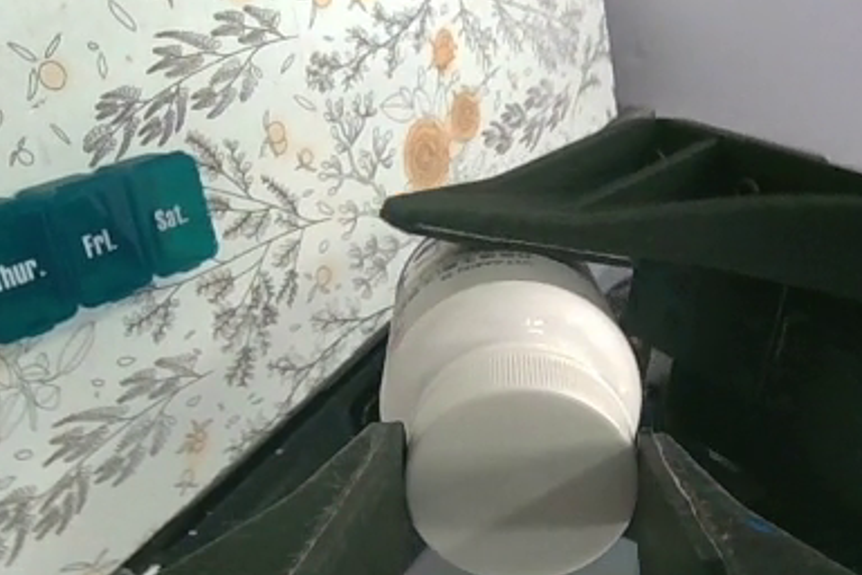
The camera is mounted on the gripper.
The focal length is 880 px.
distance camera to the white pill bottle at (510, 369): 14 cm
the round white cap at (519, 436) depth from viewpoint: 14 cm
